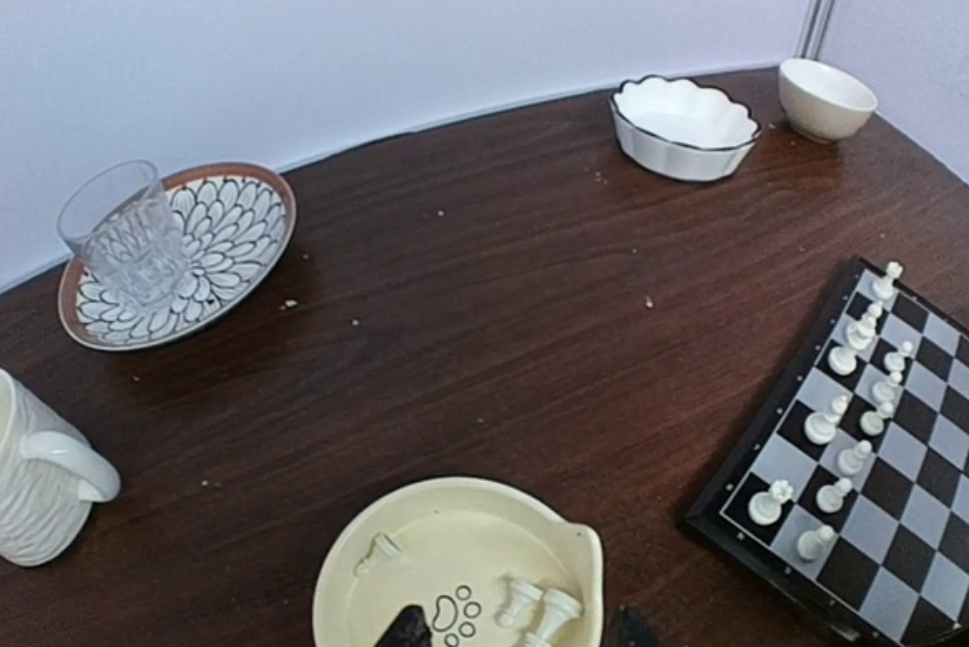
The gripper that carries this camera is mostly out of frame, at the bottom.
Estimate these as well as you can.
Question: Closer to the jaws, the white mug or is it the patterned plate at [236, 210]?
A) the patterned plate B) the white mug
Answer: B)

